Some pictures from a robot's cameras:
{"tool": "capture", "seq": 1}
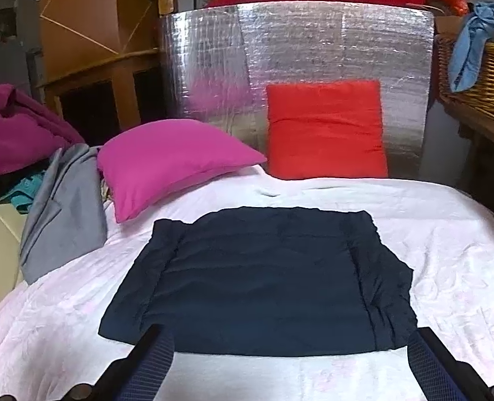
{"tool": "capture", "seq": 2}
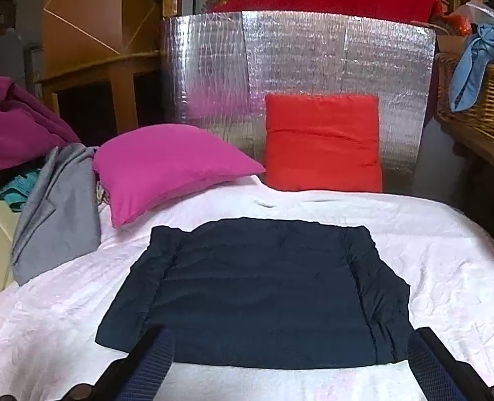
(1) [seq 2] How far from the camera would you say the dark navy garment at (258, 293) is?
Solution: About 18.0 inches from the camera.
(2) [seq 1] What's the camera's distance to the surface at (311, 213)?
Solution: I'd say 23.9 inches.
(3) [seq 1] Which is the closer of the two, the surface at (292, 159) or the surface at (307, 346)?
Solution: The surface at (307, 346) is the nearer one.
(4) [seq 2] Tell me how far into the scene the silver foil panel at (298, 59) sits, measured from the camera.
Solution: It's 40.6 inches away.
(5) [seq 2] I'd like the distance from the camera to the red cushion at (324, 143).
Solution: Looks like 39.2 inches.
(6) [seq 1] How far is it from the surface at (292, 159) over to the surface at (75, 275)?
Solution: Somewhere around 27.9 inches.
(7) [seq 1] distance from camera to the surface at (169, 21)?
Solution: Roughly 40.1 inches.
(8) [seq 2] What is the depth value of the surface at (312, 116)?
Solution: 40.9 inches from the camera.
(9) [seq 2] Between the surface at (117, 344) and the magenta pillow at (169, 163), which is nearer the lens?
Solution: That's the surface at (117, 344).
